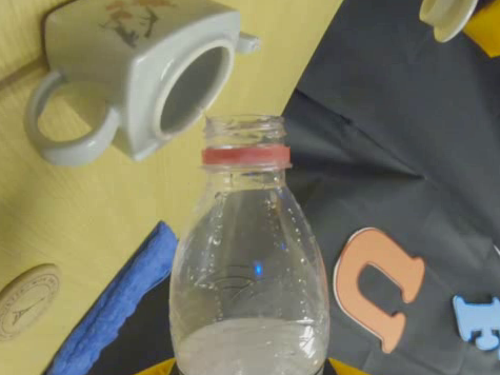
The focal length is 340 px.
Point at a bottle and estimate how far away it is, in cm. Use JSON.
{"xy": [250, 319], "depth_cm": 10.2}
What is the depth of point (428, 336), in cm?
86.8
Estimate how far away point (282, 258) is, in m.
0.11
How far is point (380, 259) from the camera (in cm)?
89.9
